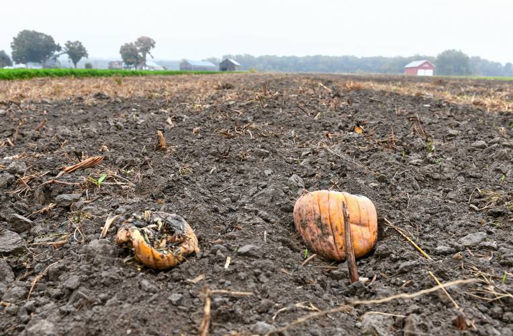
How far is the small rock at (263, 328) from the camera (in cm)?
165.7
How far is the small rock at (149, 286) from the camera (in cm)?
188.9
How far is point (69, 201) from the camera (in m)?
2.865
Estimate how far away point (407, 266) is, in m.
2.240
